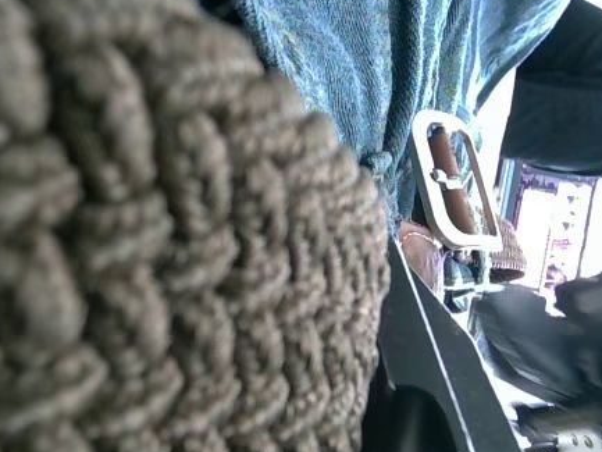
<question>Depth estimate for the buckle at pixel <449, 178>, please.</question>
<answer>124 mm</answer>
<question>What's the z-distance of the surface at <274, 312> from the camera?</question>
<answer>54 mm</answer>
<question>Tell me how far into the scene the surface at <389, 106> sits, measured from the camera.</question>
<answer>116 mm</answer>
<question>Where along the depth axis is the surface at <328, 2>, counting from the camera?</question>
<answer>100 mm</answer>
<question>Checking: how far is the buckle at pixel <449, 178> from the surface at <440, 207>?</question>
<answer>9 mm</answer>
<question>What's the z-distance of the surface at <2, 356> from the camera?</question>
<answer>38 mm</answer>
